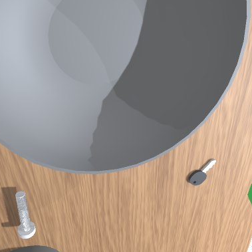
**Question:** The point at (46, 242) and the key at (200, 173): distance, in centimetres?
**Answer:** around 21.0 cm

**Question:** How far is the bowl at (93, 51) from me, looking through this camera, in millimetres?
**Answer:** around 217 mm

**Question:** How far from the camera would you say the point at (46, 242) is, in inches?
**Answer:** around 12.8 in

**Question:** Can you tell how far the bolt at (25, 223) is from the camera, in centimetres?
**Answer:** around 28.1 cm

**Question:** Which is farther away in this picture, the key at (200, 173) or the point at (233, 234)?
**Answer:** the point at (233, 234)

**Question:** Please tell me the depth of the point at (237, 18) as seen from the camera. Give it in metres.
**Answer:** around 0.190 m

